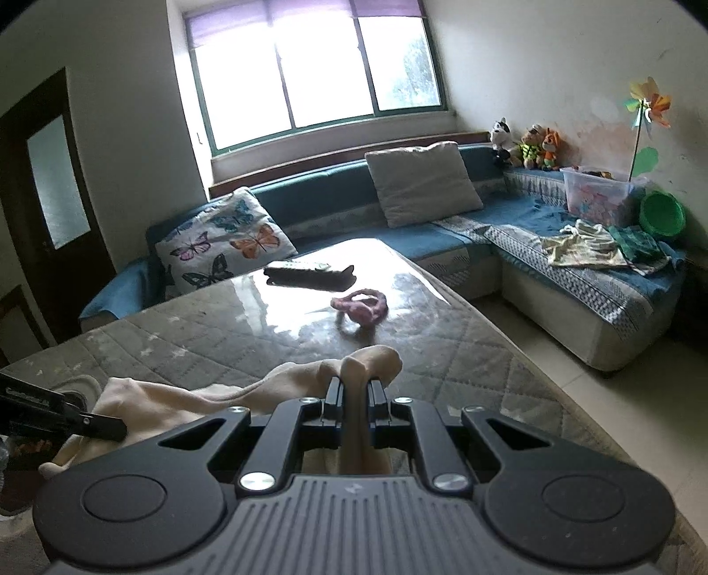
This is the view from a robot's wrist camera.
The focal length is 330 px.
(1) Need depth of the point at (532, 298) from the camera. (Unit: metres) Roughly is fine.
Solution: Approximately 1.22 metres
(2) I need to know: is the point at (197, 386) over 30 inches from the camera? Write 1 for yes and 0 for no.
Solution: 0
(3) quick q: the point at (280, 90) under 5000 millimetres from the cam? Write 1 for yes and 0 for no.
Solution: 1
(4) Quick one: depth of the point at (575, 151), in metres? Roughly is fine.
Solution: Approximately 1.40 metres
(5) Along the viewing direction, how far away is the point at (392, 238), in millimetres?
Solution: Approximately 1606 millimetres
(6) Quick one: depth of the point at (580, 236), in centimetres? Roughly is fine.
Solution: Approximately 108 centimetres
